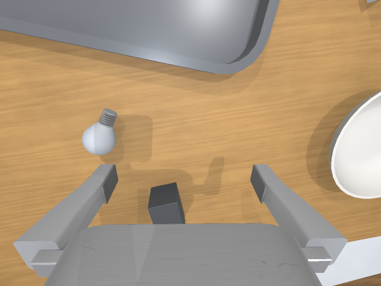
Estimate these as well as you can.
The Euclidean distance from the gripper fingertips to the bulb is 7.8 cm.
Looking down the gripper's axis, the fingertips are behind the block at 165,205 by 2.0 cm.
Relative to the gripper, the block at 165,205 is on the left.
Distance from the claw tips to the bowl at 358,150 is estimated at 20.7 cm.
